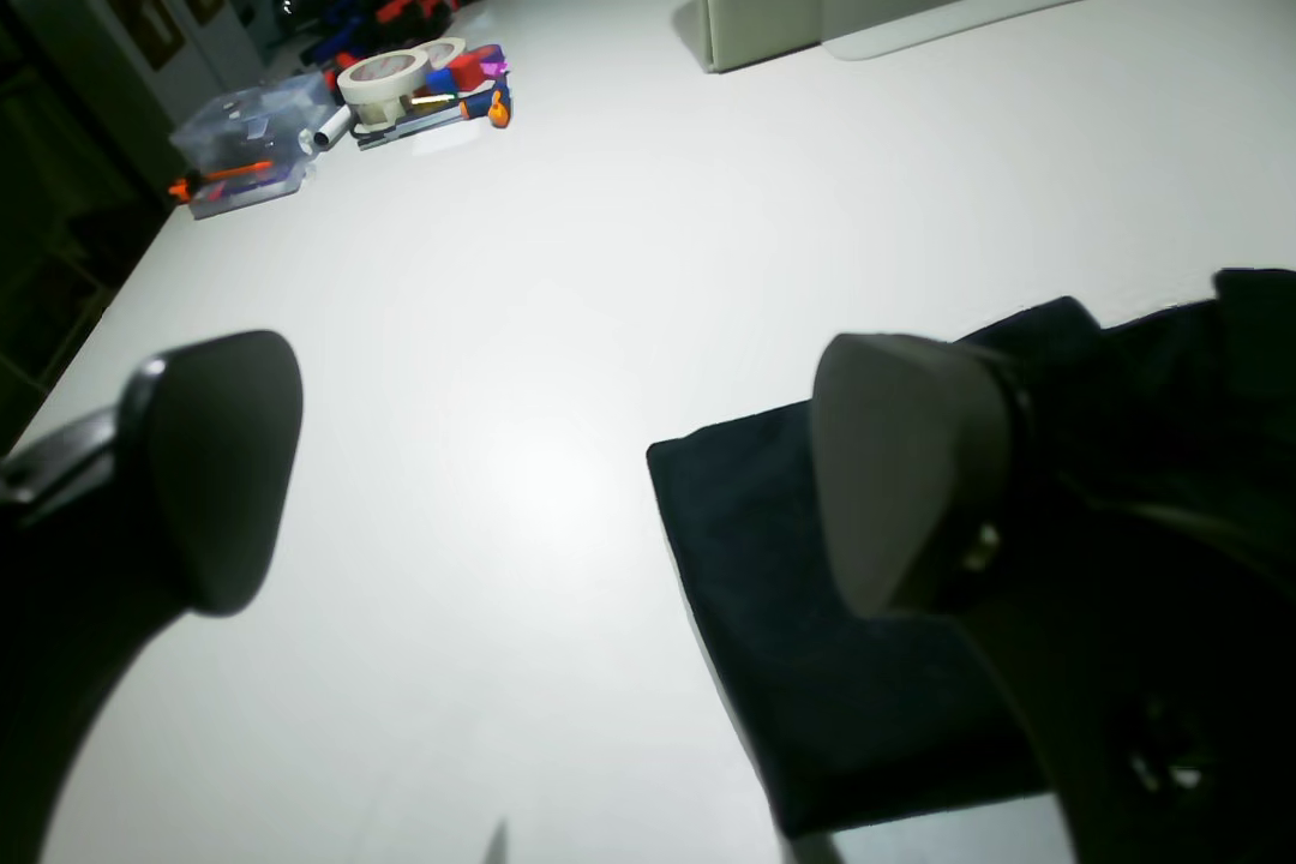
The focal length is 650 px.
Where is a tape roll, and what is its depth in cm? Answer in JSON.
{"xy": [384, 79], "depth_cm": 76.6}
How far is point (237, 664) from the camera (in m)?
0.338
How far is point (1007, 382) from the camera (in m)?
0.062
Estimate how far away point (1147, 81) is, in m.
0.429
